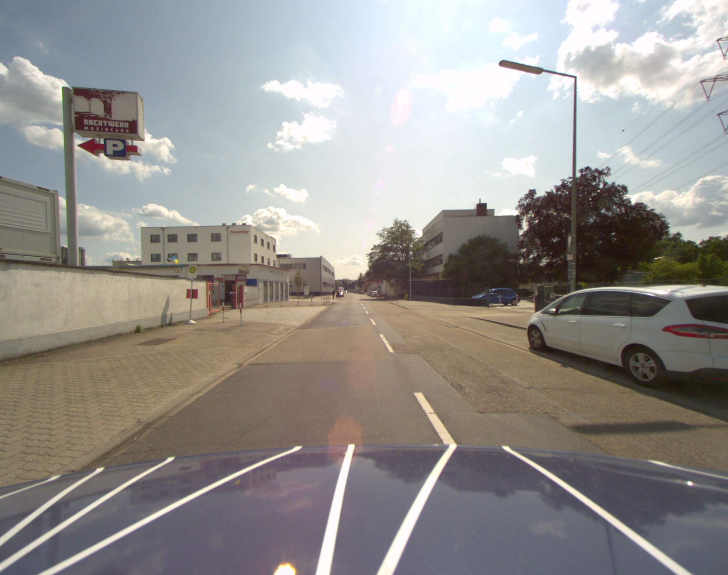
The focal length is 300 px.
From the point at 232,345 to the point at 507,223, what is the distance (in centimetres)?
4562

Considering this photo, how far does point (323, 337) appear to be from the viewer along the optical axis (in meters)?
11.0

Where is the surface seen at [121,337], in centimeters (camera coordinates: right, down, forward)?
(-756, 157, 900)

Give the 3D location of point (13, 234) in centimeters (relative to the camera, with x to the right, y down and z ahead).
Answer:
(-1278, -193, 1046)

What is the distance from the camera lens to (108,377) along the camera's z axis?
5368mm

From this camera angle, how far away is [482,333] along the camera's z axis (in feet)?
37.7

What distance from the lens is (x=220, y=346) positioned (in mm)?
8766

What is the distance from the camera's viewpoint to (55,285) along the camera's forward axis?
6.72 metres

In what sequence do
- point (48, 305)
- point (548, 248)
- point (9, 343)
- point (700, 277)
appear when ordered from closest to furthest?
point (9, 343) → point (48, 305) → point (548, 248) → point (700, 277)

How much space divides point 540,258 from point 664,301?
37.7 m

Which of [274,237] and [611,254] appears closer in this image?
[611,254]

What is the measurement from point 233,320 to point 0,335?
36.7ft

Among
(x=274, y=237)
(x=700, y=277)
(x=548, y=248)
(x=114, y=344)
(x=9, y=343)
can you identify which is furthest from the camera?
(x=274, y=237)

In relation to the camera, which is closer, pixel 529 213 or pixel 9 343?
pixel 9 343

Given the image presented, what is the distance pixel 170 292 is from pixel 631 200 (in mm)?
40812

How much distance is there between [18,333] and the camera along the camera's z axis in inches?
228

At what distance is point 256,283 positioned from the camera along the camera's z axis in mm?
33784

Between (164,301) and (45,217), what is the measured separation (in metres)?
5.69

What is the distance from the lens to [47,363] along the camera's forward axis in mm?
6068

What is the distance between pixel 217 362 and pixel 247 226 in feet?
173

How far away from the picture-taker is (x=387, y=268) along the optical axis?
2115 inches

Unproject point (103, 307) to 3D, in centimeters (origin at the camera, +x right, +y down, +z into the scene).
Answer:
(-747, 57, 827)

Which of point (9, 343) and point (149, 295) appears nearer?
point (9, 343)
